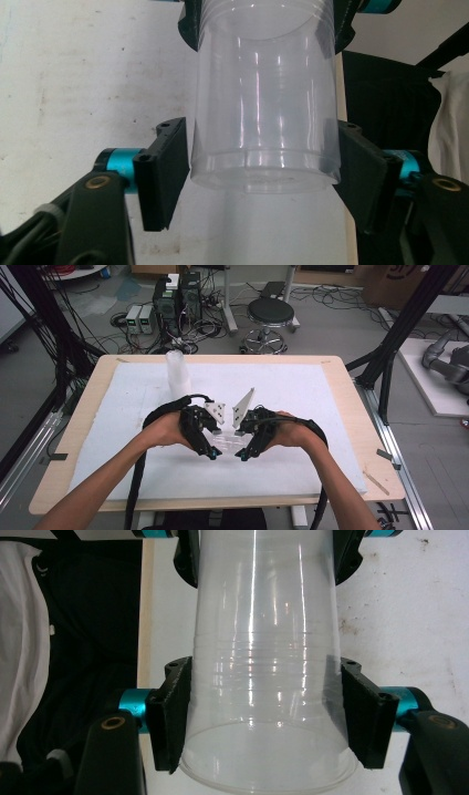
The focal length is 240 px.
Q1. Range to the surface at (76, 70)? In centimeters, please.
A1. around 21.1 cm

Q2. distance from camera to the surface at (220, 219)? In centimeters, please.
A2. around 19.7 cm

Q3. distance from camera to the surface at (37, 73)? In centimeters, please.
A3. around 20.8 cm

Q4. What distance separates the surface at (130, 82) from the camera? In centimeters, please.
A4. around 21.3 cm

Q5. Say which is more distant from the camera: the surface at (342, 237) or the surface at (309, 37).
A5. the surface at (342, 237)

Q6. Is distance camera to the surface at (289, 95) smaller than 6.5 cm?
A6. no

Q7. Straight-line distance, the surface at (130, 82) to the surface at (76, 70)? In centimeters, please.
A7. around 4.9 cm

